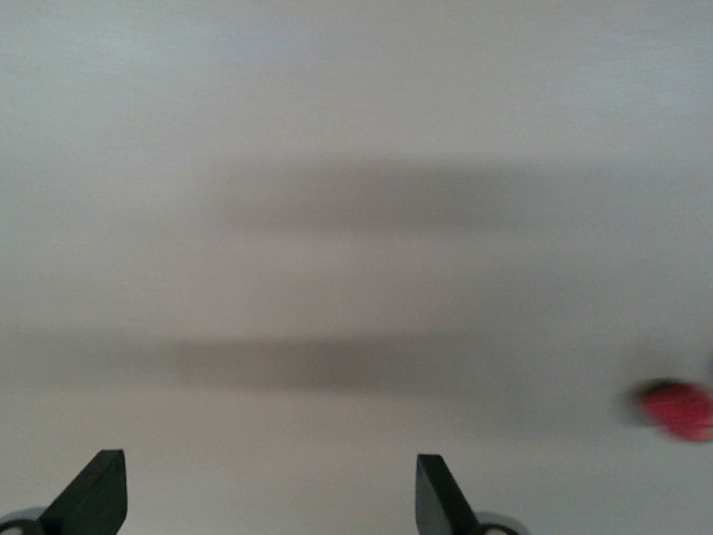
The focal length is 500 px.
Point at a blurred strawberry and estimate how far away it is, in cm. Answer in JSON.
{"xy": [677, 410], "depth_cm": 25.4}
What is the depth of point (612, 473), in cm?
28.7
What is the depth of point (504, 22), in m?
0.21
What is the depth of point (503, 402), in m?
0.27
